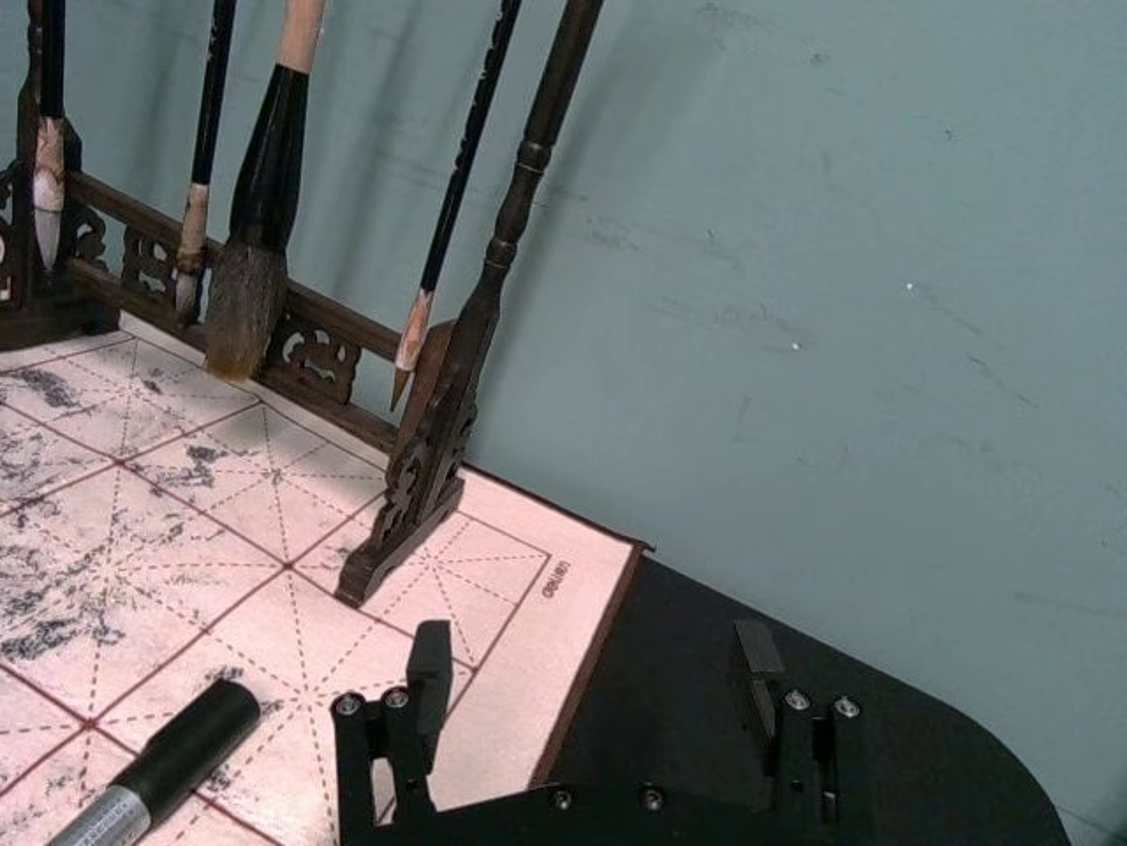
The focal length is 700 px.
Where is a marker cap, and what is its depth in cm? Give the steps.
Pixel: (161, 776)
Edge pixels: (167, 724), (212, 769)
Size in pixels = √((212 − 167)² + (769 − 724)²) = 64 px
Physical size ≈ 2.0 cm
Distance from the camera = focal length × physical size / size in pixels = 700 × 2.0 / 64 = 21.9 cm
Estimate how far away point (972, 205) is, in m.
0.33
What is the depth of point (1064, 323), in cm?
33.6
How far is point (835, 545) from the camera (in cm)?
40.4
